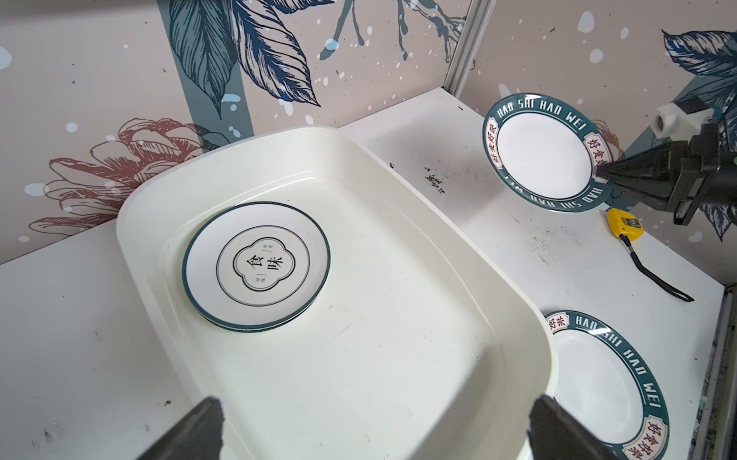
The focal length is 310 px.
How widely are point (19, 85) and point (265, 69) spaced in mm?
272

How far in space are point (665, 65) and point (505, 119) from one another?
1.210 feet

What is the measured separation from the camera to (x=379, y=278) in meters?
0.453

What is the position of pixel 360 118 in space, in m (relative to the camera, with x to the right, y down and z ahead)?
(-0.017, -0.235, 0.711)

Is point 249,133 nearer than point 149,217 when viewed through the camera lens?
No

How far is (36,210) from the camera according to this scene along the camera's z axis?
0.393m

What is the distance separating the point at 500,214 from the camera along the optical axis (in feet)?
1.898

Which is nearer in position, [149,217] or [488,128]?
[149,217]

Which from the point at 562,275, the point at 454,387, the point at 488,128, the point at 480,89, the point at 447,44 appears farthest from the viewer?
the point at 480,89

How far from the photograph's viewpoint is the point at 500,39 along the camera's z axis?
28.66 inches

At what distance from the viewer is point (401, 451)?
32.9 centimetres

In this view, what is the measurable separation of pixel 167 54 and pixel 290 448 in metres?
0.447

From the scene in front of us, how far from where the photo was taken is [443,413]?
1.174 feet

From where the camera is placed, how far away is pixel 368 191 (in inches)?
19.63

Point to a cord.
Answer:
[646, 271]

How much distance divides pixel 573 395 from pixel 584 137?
1.065ft

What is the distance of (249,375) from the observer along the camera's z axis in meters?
0.350

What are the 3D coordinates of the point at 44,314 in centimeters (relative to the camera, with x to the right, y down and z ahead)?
(-36.3, 8.9, 36.1)
